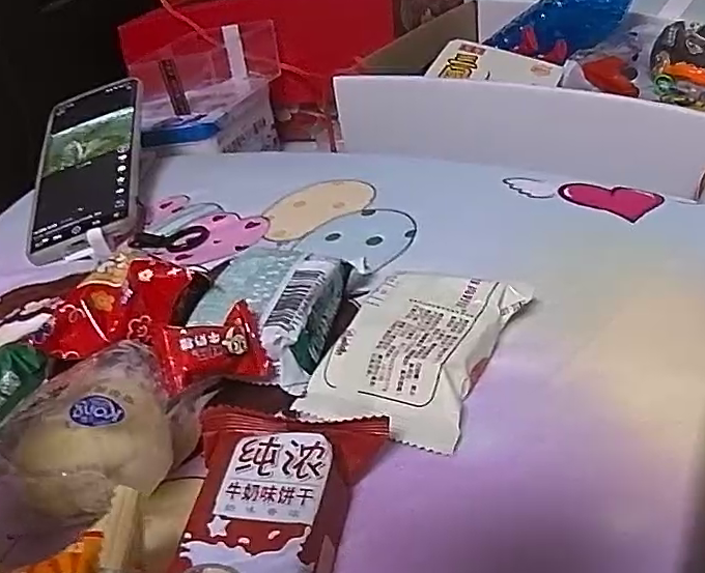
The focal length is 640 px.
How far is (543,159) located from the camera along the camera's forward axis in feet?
1.321

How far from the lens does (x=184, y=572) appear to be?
0.162 metres

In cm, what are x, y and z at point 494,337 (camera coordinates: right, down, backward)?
(5.5, 1.9, -24.3)

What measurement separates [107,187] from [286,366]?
240 mm

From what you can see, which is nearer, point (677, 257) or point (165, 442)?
point (165, 442)

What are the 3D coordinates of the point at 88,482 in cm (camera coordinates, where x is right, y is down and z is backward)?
(-8.4, 5.5, -18.1)

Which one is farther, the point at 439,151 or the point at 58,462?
the point at 439,151

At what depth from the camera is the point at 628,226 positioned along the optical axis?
0.308 meters

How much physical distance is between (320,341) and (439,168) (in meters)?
0.169

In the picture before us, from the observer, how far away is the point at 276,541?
165 mm

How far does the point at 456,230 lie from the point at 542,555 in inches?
7.29

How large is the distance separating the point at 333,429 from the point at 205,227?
21.1 cm

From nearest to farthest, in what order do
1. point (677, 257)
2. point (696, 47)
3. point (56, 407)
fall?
1. point (56, 407)
2. point (677, 257)
3. point (696, 47)

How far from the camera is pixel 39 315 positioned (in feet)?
1.070

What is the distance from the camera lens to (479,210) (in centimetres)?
33.5

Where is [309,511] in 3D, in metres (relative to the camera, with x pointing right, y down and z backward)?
(-0.013, 0.063, -0.172)

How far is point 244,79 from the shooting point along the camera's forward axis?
0.603 metres

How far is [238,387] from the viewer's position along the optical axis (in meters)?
0.258

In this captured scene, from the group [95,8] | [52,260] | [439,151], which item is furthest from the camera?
[95,8]

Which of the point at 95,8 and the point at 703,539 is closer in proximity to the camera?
the point at 703,539

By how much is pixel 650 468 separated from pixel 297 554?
0.393ft

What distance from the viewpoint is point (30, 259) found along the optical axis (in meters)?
0.387

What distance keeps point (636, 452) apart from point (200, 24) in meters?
0.582
